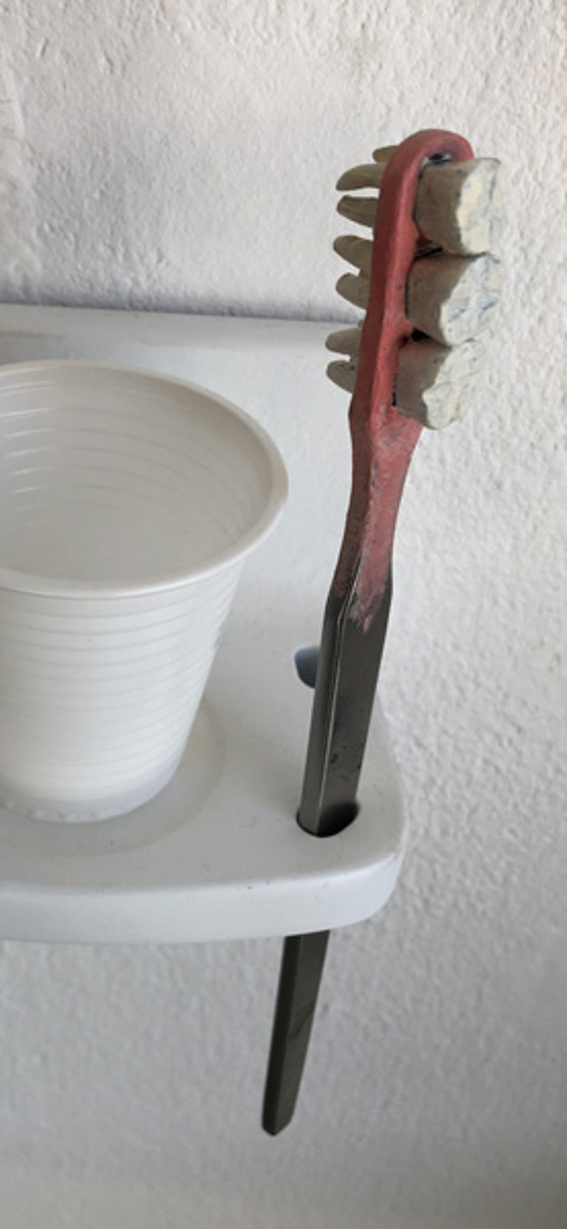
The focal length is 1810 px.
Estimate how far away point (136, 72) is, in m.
0.389
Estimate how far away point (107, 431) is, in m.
0.390
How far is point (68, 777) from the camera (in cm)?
37.1
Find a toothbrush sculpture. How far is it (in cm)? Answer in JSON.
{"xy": [385, 425], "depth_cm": 33.3}
